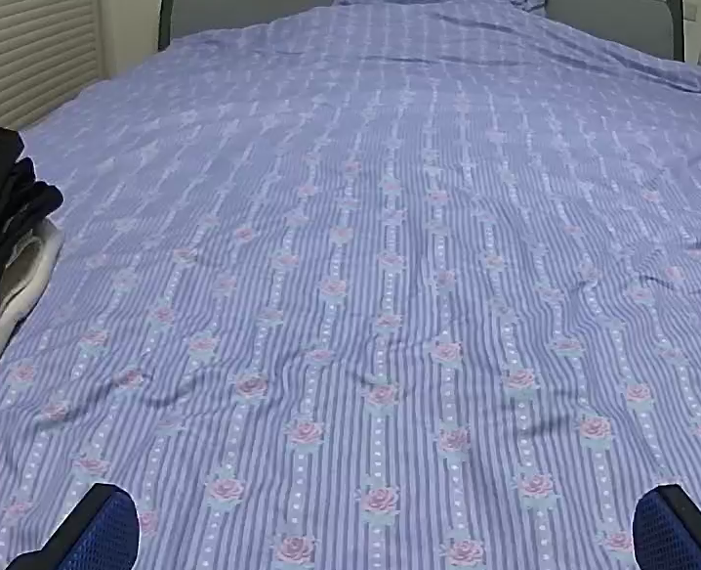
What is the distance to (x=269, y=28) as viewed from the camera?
1.827m

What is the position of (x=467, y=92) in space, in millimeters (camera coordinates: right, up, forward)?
(253, 427, 1265)

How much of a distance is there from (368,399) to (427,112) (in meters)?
0.801

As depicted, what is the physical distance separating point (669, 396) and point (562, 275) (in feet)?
0.681

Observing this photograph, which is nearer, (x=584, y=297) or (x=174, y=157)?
(x=584, y=297)

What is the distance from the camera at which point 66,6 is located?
2.043 m

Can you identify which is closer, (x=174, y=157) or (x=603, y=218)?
(x=603, y=218)

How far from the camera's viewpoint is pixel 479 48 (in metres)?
1.621

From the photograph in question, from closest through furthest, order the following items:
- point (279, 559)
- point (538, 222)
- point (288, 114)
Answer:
point (279, 559)
point (538, 222)
point (288, 114)

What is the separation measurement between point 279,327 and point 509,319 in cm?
20.8

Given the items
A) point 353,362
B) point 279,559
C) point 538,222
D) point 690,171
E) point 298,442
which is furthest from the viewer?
point 690,171

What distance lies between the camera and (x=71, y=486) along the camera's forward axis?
1.210 feet

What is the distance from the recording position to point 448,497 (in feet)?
1.190

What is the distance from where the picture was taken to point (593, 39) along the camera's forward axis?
1680mm

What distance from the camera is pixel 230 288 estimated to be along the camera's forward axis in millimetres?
587

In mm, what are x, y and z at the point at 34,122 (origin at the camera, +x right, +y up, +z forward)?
(-1183, 615, 1972)

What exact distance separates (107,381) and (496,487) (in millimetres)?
317

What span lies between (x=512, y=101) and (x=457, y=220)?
0.626 m

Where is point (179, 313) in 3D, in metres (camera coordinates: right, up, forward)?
(-0.163, -0.026, 0.554)

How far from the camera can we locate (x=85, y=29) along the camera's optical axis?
221.2 cm

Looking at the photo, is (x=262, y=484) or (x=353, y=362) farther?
(x=353, y=362)

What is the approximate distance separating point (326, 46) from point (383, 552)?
1.570 metres

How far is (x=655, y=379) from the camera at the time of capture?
44.6 centimetres
